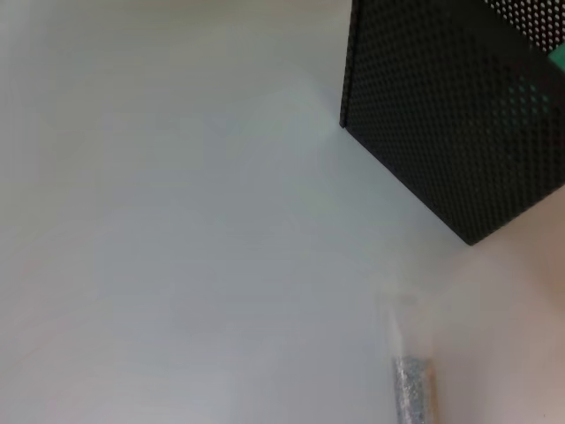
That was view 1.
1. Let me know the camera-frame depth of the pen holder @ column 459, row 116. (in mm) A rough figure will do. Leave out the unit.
153
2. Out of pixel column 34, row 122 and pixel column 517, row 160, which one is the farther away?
pixel column 34, row 122
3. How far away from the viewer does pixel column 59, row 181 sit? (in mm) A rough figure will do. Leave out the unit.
218
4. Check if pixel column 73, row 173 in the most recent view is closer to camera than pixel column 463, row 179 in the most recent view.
No.
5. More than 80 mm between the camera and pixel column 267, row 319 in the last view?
Yes.
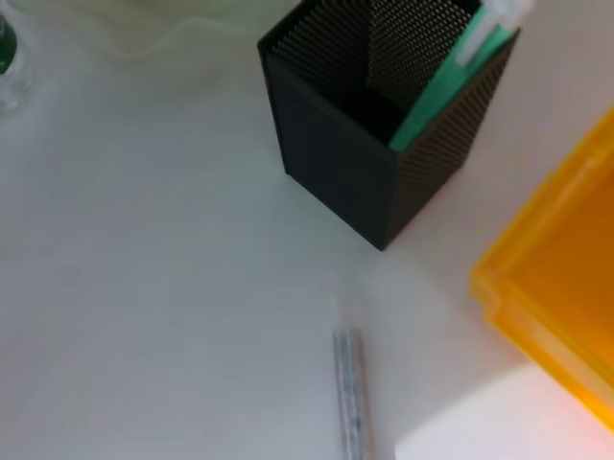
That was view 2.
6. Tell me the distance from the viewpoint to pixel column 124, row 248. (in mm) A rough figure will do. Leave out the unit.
313
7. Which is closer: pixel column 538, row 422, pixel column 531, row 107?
pixel column 538, row 422
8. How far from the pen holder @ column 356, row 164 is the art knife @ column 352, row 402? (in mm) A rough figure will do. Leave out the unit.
114
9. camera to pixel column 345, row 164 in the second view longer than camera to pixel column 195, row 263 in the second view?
No.
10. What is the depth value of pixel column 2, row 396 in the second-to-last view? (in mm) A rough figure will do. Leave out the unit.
197
